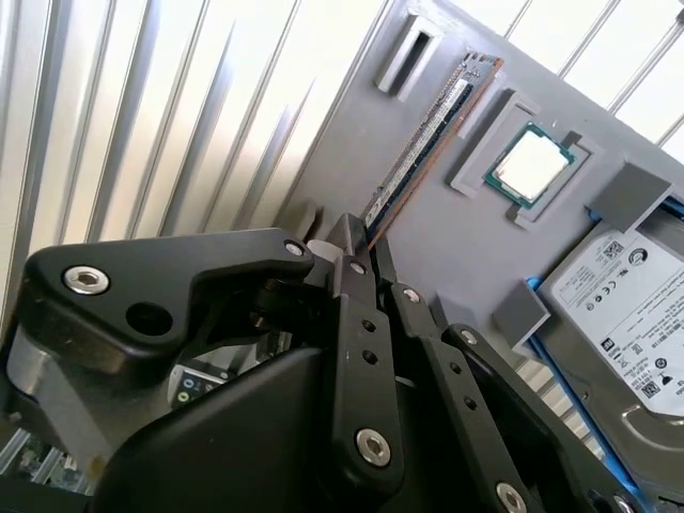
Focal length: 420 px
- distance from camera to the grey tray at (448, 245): 0.269 m
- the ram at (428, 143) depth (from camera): 0.136 m
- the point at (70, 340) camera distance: 0.061 m
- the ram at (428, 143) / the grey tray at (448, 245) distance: 0.142 m
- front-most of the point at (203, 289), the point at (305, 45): the point at (203, 289)
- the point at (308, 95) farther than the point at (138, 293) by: 0.158 m
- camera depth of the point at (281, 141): 0.238 m
